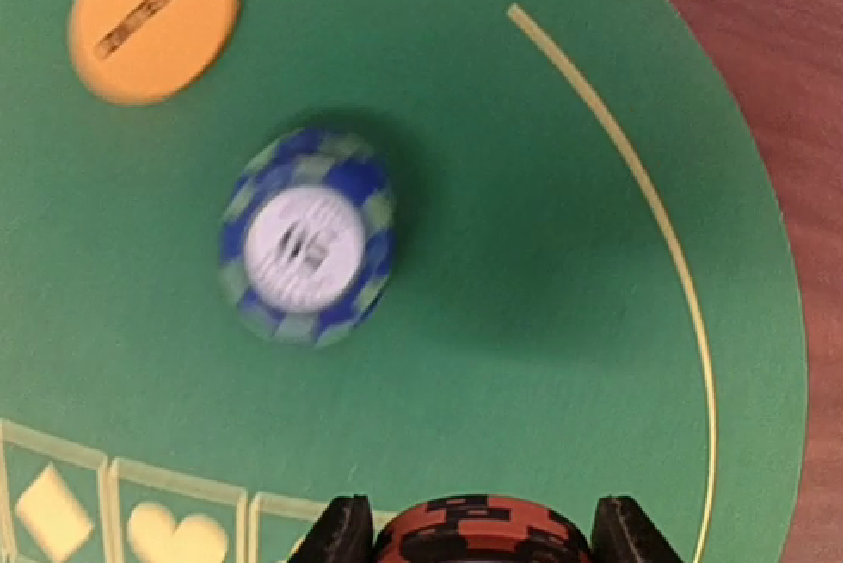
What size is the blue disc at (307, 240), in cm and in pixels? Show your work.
Physical span ~ 5.1 cm
Endpoints: (307, 129), (307, 343)
Span in the image = 343 - 129 = 214 px
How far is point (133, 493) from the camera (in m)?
0.140
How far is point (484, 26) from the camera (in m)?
0.148
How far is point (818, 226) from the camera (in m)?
0.165
